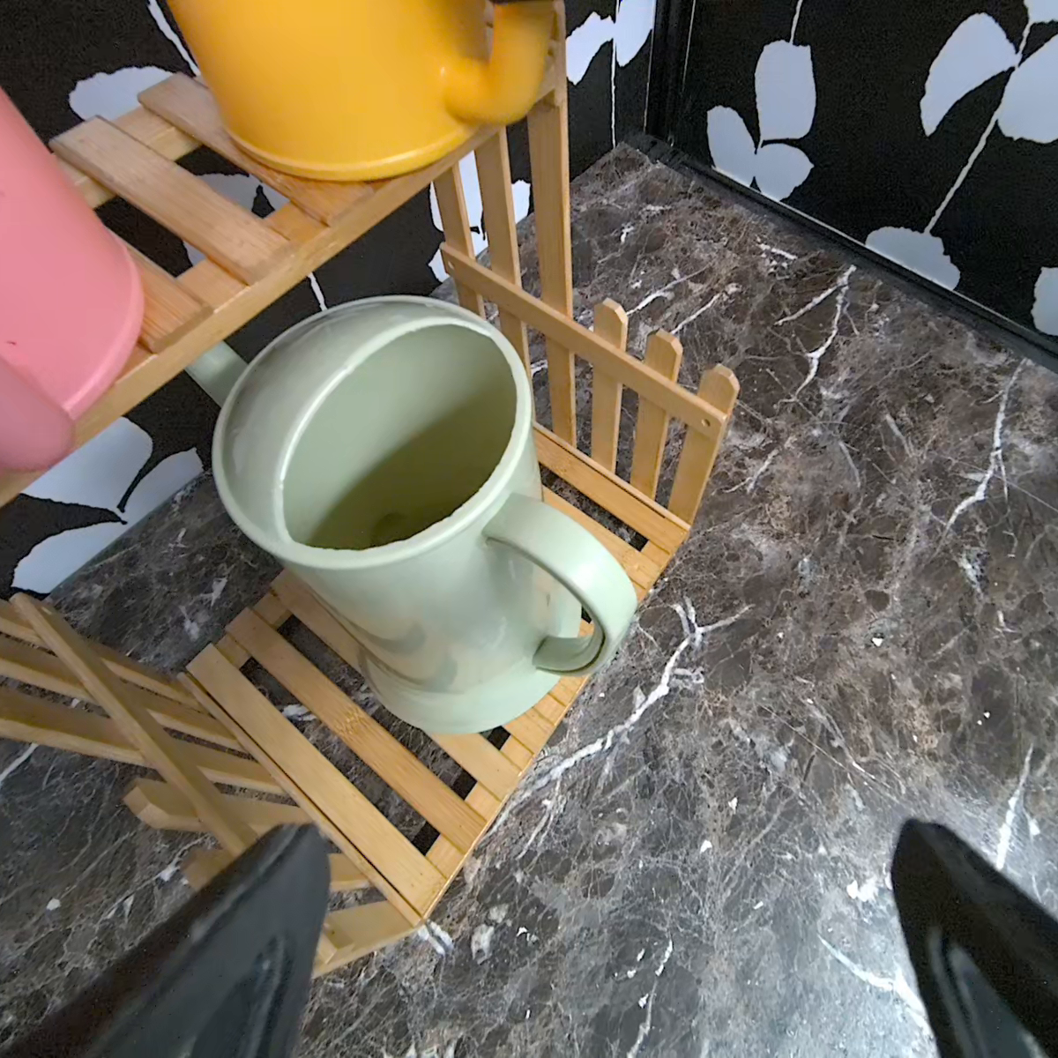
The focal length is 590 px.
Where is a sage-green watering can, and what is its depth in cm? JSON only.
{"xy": [347, 387], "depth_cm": 21.2}
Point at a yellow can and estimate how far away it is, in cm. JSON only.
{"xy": [353, 90], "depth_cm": 17.0}
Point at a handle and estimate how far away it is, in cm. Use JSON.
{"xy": [535, 531], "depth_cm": 20.3}
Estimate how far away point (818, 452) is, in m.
0.49
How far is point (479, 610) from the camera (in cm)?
24.7
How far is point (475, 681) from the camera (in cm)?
31.4
